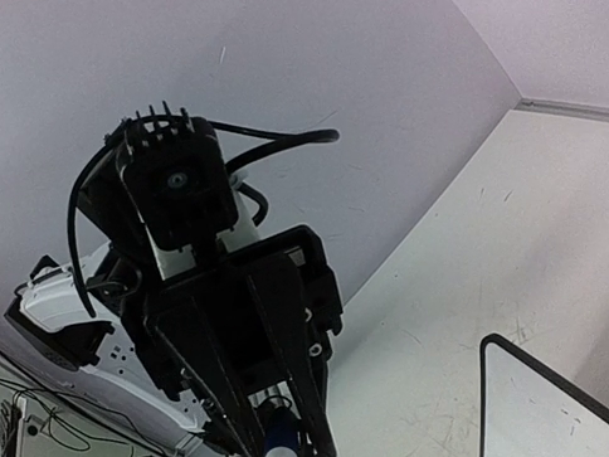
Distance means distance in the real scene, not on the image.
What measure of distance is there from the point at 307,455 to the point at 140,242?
0.659 ft

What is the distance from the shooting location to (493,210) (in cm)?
65.5

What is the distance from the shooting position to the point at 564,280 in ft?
1.555

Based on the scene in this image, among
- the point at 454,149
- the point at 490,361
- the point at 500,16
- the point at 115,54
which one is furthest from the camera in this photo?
the point at 454,149

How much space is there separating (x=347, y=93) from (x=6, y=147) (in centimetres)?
58.2

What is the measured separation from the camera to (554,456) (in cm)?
23.2

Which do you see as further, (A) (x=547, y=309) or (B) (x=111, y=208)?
(A) (x=547, y=309)

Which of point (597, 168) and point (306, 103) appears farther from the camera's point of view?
point (306, 103)

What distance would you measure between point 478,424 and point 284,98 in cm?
56.0

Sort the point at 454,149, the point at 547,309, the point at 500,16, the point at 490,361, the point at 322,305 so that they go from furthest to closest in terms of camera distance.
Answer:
1. the point at 454,149
2. the point at 500,16
3. the point at 547,309
4. the point at 490,361
5. the point at 322,305

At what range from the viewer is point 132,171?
0.140 meters

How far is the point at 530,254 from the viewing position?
0.543 m

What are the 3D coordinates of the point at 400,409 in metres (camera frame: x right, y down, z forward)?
(0.133, 0.243, 0.542)

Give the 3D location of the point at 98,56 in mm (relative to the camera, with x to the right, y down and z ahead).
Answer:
(-318, -277, 595)

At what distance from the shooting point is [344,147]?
0.746 meters

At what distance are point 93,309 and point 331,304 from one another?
0.763 feet

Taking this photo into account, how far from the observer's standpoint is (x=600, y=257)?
449 mm

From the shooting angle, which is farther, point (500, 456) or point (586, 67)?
point (586, 67)

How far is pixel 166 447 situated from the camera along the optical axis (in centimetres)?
81.3

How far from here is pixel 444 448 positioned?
45.1 centimetres

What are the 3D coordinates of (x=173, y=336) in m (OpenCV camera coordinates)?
(-0.054, 0.044, 0.169)

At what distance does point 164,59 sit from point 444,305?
571 mm

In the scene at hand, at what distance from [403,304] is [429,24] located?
0.508 m
